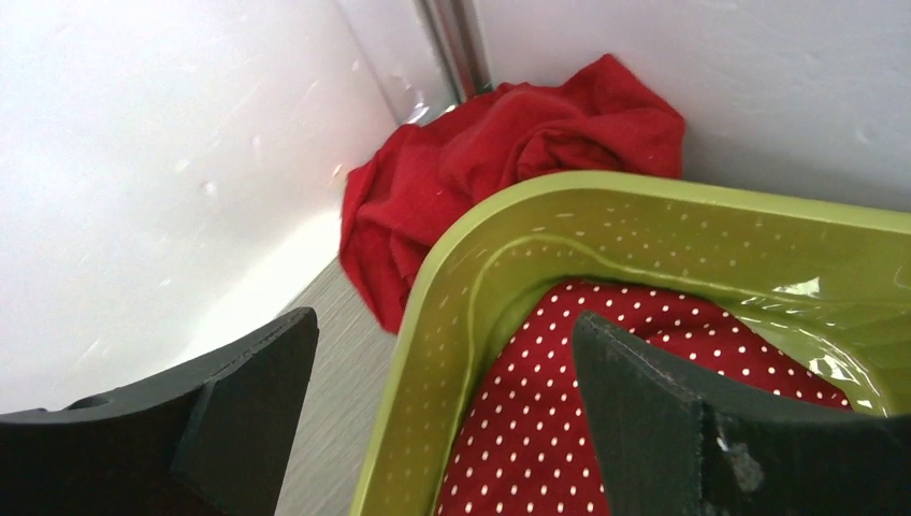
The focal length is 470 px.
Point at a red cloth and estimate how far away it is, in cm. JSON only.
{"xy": [530, 131], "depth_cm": 25.5}
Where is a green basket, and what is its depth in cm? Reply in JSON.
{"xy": [798, 262], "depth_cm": 20.9}
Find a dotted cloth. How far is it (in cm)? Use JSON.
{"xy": [523, 467], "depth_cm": 26.8}
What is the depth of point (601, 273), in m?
0.293
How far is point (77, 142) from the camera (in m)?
0.226
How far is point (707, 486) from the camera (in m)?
0.072
